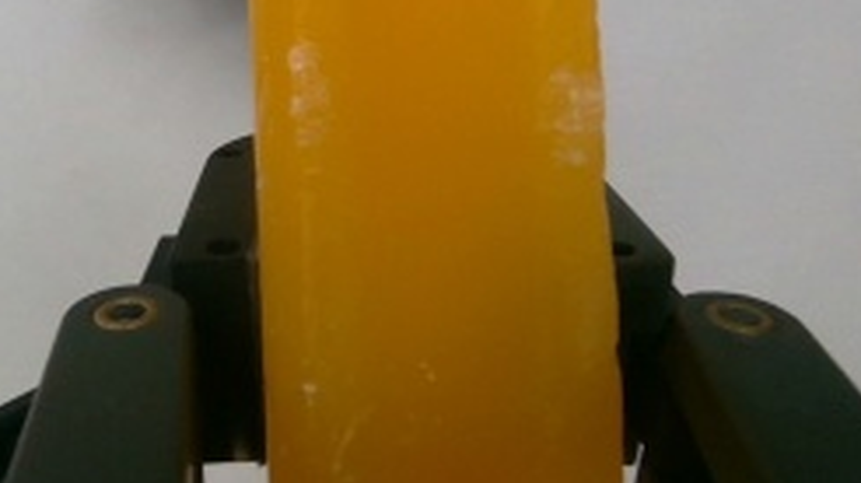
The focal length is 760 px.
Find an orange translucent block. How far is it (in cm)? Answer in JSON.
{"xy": [439, 299], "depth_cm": 7.4}
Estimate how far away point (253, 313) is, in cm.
8.5
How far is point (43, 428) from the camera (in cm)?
6.1
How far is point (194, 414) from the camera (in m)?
0.069
